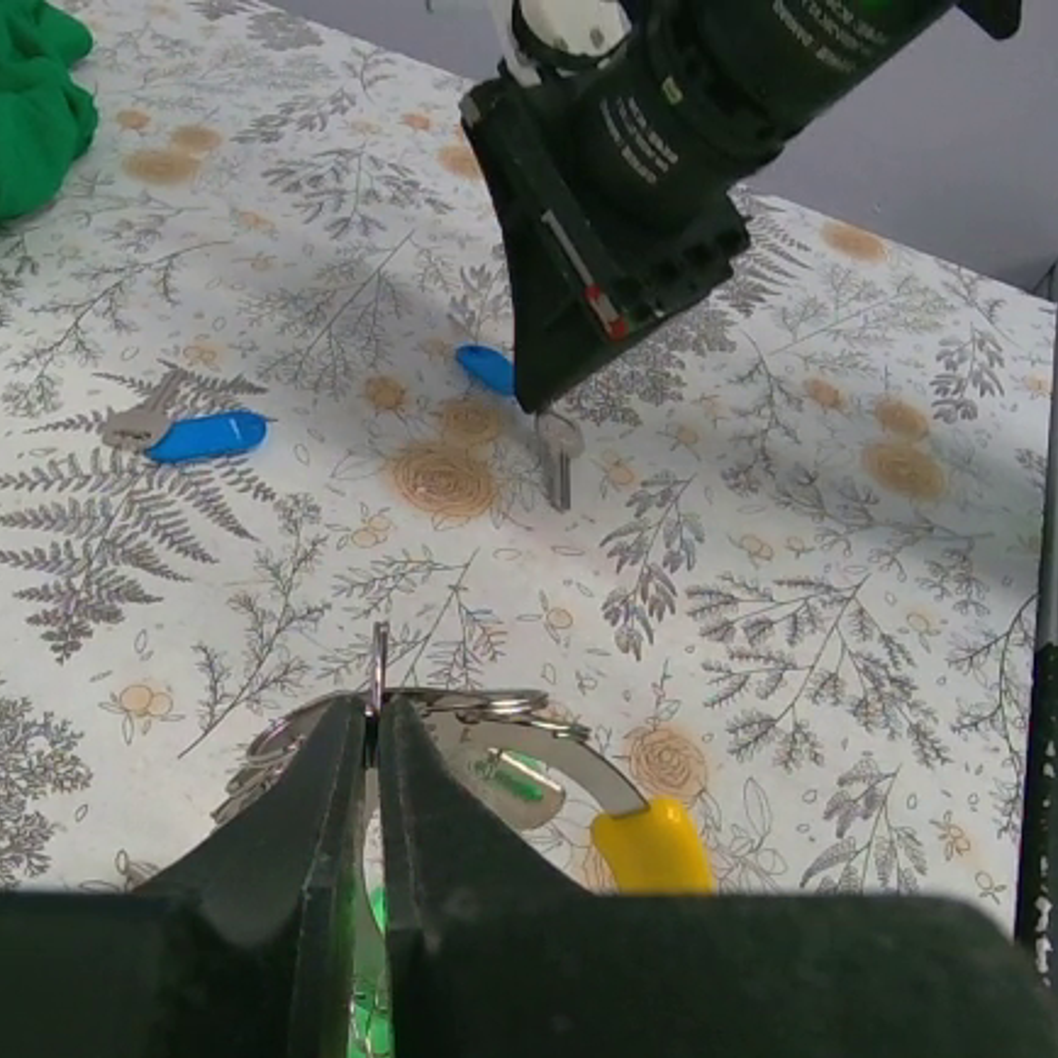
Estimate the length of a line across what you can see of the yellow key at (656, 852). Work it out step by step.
Physical size ≈ 1.7 cm
Endpoints: (610, 868), (698, 839)
Size in the image = sqrt((698 - 610)^2 + (868 - 839)^2) = 93 px
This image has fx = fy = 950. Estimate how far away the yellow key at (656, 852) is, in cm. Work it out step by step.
Distance = focal length * physical size / size in the image = 950 * 1.7 / 93 = 17.4 cm
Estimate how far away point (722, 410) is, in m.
0.439
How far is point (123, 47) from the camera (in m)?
0.592
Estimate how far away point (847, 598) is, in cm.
37.1
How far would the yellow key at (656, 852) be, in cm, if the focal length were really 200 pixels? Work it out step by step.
Distance = focal length * physical size / size in the image = 200 * 1.7 / 93 = 3.7 cm
